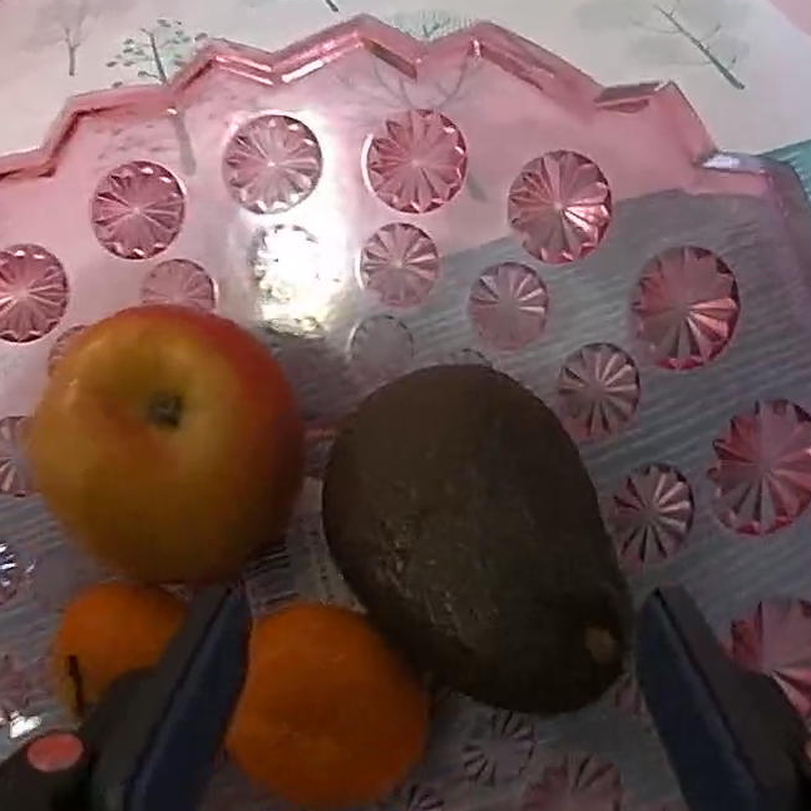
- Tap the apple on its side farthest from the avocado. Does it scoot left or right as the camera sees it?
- right
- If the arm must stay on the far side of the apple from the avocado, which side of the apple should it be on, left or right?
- left
